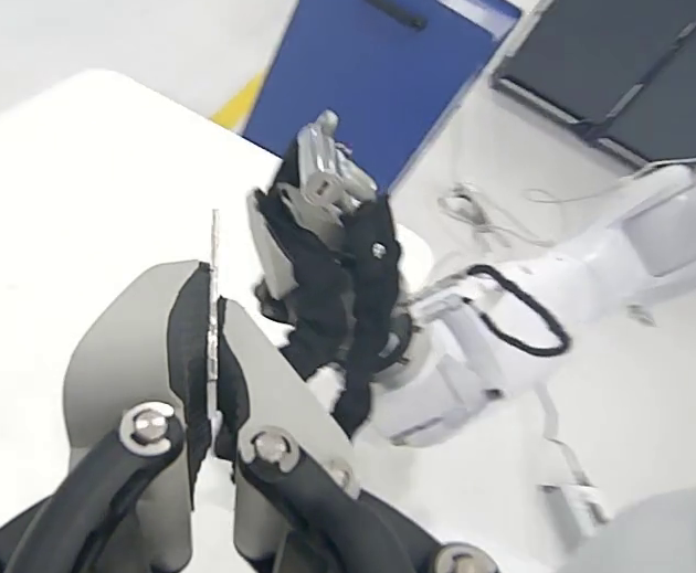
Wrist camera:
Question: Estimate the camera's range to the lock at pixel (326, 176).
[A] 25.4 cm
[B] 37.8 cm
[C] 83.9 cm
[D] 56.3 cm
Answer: A

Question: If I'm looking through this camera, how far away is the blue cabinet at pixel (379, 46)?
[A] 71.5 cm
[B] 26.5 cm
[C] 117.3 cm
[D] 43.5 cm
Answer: C

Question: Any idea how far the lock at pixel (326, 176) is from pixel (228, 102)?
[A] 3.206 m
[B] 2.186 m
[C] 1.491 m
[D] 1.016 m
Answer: B

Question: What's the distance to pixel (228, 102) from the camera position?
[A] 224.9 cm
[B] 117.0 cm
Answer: A

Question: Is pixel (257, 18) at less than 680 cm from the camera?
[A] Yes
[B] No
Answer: A

